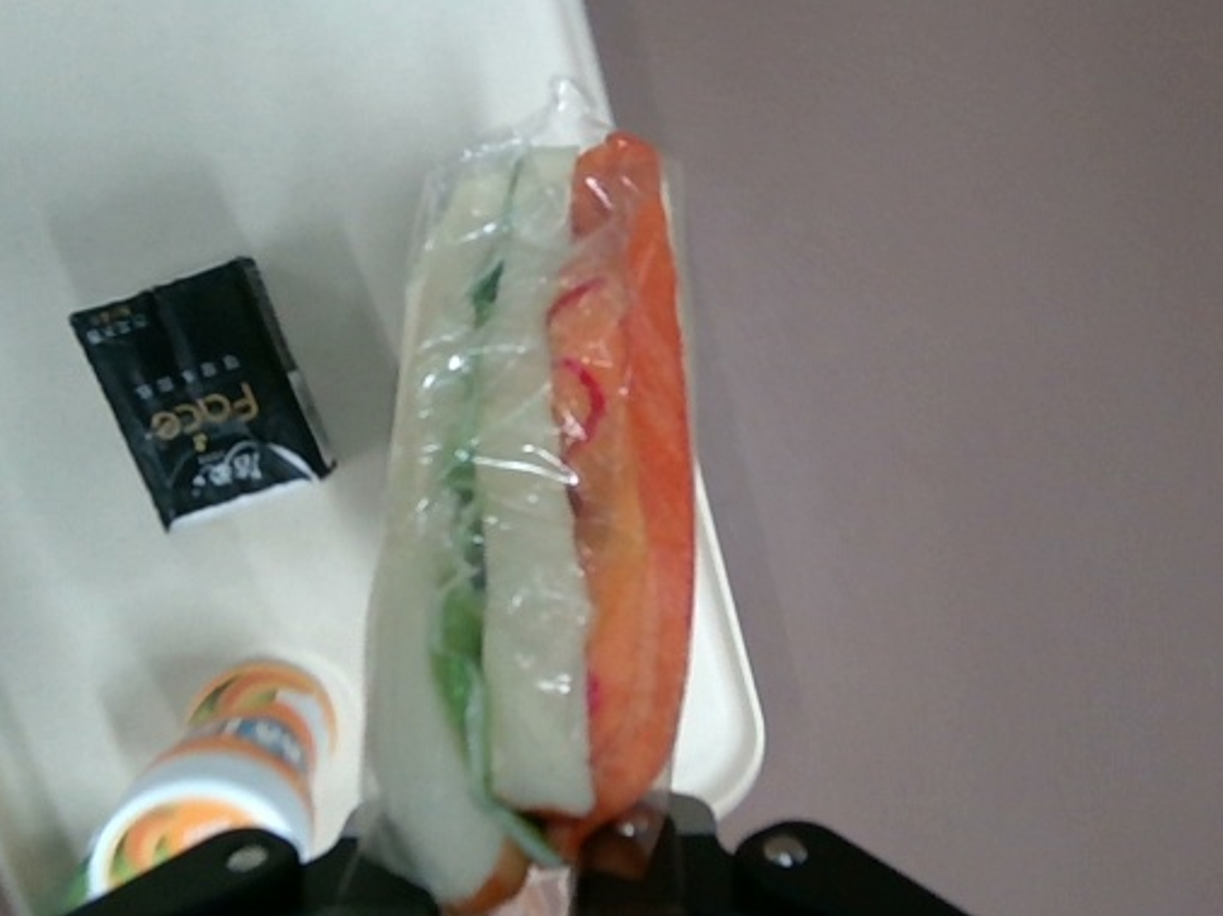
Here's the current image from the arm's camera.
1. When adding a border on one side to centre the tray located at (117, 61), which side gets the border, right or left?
left
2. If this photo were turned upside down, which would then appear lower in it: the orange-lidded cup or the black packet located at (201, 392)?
the black packet
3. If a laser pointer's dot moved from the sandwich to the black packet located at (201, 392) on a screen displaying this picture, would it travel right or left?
left
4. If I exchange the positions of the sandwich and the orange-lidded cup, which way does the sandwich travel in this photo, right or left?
left
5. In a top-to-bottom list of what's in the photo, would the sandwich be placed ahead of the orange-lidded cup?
yes
